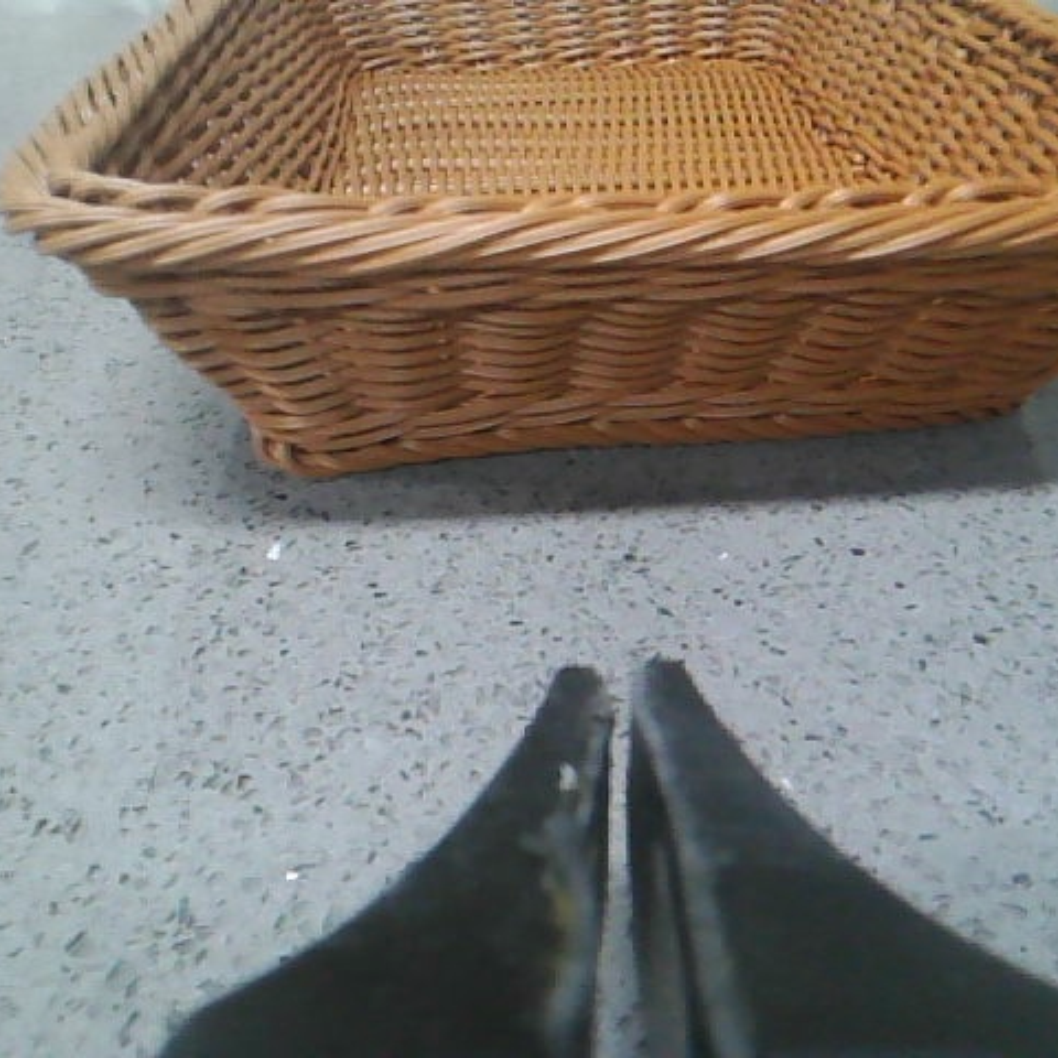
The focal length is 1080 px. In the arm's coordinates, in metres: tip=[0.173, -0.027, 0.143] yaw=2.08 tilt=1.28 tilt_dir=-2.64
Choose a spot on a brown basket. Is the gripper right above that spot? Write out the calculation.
Brown basket: pixel (435, 230)
Going straight down, the gripper lands at: (596, 994)
Error right in the image ≈ -0.031 m
Error up in the image ≈ 0.094 m
Image right, in the arm's axes = (cos(yaw), sin(yaw)) = (cos(2.08), sin(2.08)) = (-0.487, 0.873)
Image up, in the arm's axes = (-sin(yaw), cos(yaw)) = (-0.873, -0.487)
Move = error right × image right + error up × image up = -0.031 × (-0.487, 0.873) + 0.094 × (-0.873, -0.487) = (-0.067, -0.073) m
Target = tip + move = (0.173, -0.027) + (-0.067, -0.073) = (0.106, -0.100) m
Length of the move = √((-0.067)² + (-0.073)²) = 0.099 m
Lined up (within 0.02 m)? 0.099 ≥ 0.02, so no
